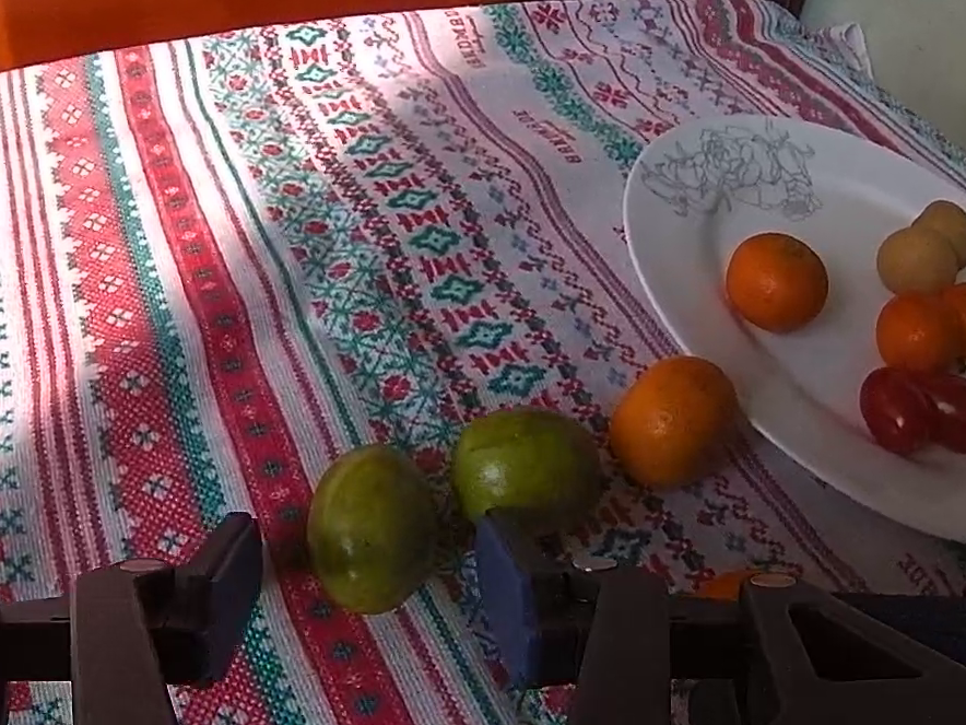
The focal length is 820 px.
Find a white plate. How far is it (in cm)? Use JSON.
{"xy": [716, 182], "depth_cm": 27.5}
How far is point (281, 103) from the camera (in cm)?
29.9
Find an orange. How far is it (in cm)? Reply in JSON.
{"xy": [777, 281], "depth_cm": 21.5}
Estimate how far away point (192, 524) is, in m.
0.180
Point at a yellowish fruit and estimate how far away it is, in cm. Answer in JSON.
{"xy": [917, 261], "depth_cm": 23.5}
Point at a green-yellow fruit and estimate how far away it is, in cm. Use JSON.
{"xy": [370, 523], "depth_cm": 15.9}
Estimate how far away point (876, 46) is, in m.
0.386
